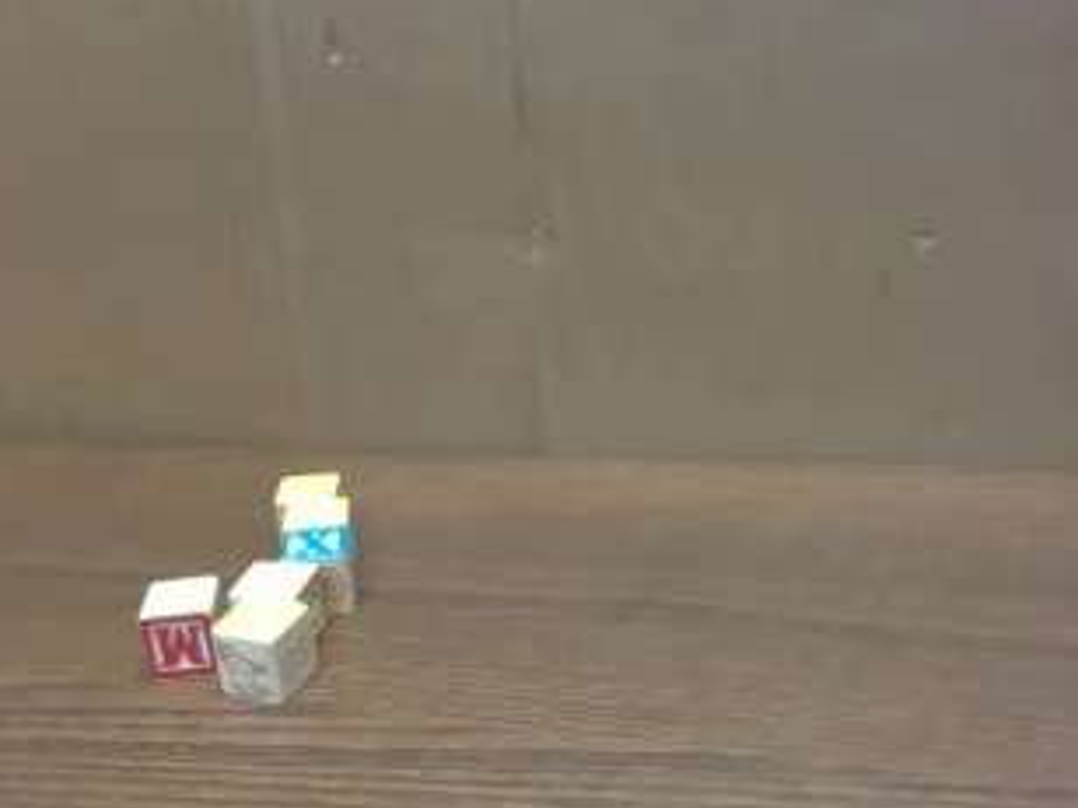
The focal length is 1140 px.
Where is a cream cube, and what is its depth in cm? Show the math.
Location: (267, 645)
Opposite edges: (260, 599), (272, 699)
Size in pixels = √((272 - 260)² + (699 - 599)²) = 101 px
True size ≈ 4.0 cm
Distance from the camera = focal length × true size / size in pixels = 1140 × 4.0 / 101 = 45.1 cm
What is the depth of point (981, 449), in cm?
56.7
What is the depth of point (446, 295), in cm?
63.1
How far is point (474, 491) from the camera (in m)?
0.615
